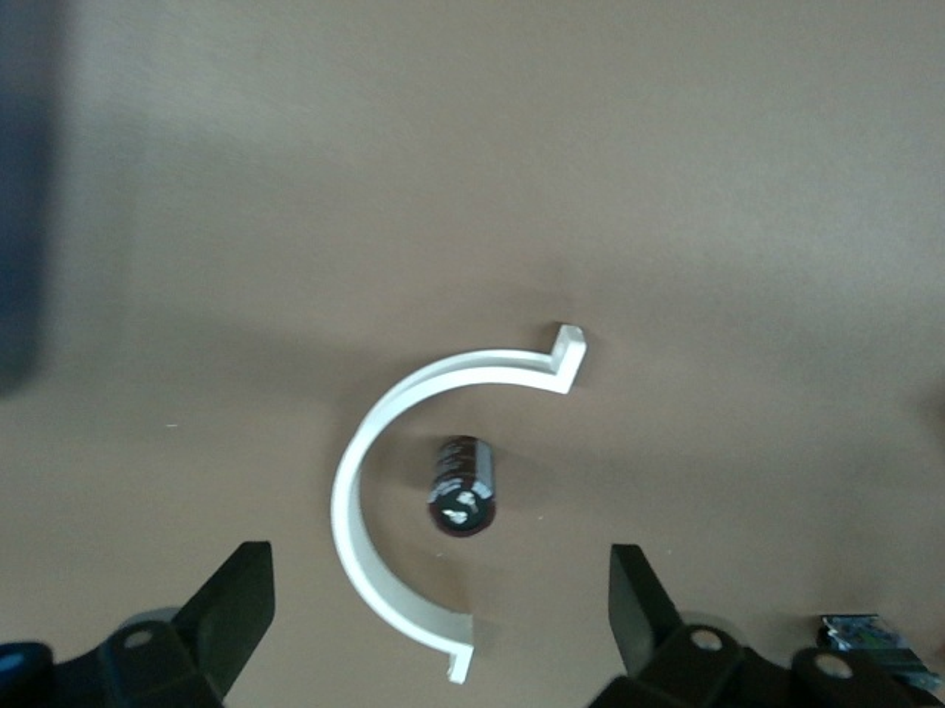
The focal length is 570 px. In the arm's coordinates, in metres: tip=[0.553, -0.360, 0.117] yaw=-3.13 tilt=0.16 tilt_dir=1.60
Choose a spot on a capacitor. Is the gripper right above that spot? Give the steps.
Capacitor: at (461, 502)
Where the gripper would land: (455, 423)
Error right in the picture ≈ 0.004 m
Error up in the picture ≈ -0.017 m
Picture right, in the arm's axes = (cos(yaw), sin(yaw)) = (cos(-3.13), sin(-3.13)) = (-1.000, -0.012)
Picture up, in the arm's axes = (-sin(yaw), cos(yaw)) = (0.012, -1.000)
Move = error right × picture right + error up × picture up = 0.004 × (-1.000, -0.012) + (-0.017) × (0.012, -1.000) = (-0.004, 0.017) m
Goal = tip + move = (0.553, -0.360) + (-0.004, 0.017) = (0.549, -0.343) m
Distance to move = √((-0.004)² + 0.017²) = 0.017 m
Lined up (within 0.02 m)? 0.017 < 0.02, so yes
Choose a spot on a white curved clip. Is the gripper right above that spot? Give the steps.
White curved clip: at (440, 627)
Where the gripper would land: (455, 423)
Error right in the picture ≈ -0.010 m
Error up in the picture ≈ -0.110 m
Picture right, in the arm's axes = (cos(yaw), sin(yaw)) = (cos(-3.13), sin(-3.13)) = (-1.000, -0.012)
Picture up, in the arm's axes = (-sin(yaw), cos(yaw)) = (0.012, -1.000)
Move = error right × picture right + error up × picture up = -0.010 × (-1.000, -0.012) + (-0.110) × (0.012, -1.000) = (0.009, 0.110) m
Goal = tip + move = (0.553, -0.360) + (0.009, 0.110) = (0.562, -0.250) m
Distance to move = √(0.009² + 0.110²) = 0.110 m
Lined up (within 0.02 m)? 0.110 ≥ 0.02, so no
